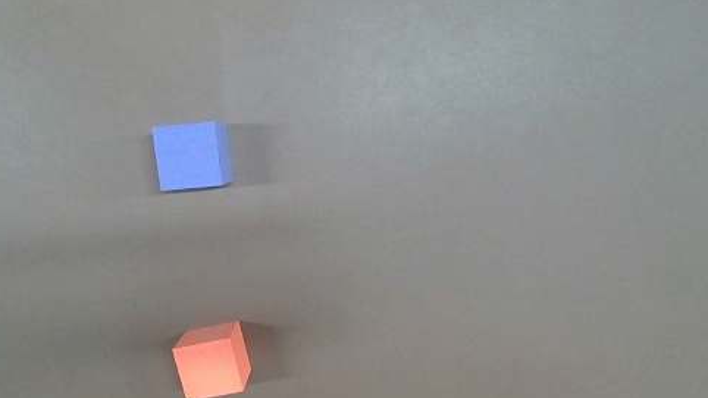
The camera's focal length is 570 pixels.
Q: With x growing to the right, is centre_x minus the orange block at (210, 356)'s x less than zero?
A) yes
B) no
A: B) no
Q: Suppose a haze effect is added that grows stronger toward the bottom of the picture; which of the blue block at (193, 159) or the orange block at (210, 356) looks hazier?
A) the blue block
B) the orange block
A: B) the orange block
